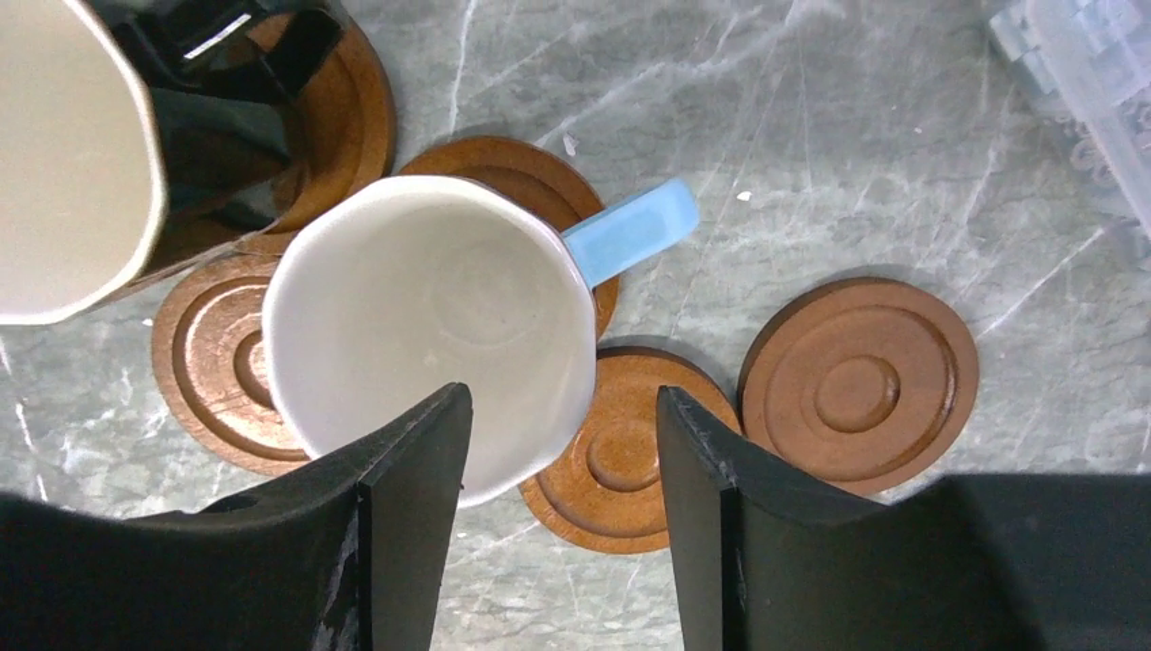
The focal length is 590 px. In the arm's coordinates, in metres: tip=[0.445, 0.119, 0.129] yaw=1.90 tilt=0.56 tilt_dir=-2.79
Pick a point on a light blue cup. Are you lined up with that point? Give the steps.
Light blue cup: at (429, 290)
Spot straight below the gripper: (565, 379)
Gap right in the image ≈ -0.056 m
Gap up in the image ≈ 0.005 m
Image right, in the arm's axes = (cos(yaw), sin(yaw)) = (cos(1.90), sin(1.90)) = (-0.323, 0.946)
Image up, in the arm's axes = (-sin(yaw), cos(yaw)) = (-0.946, -0.323)
Move = gap right · image right + gap up · image up = -0.056 · (-0.323, 0.946) + 0.005 · (-0.946, -0.323) = (0.013, -0.055) m
Goal = tip + move = (0.445, 0.119) + (0.013, -0.055) = (0.458, 0.064) m
Distance to move = √(0.013² + (-0.055)²) = 0.057 m
Lined up (within 0.02 m)? 0.057 ≥ 0.02, so no
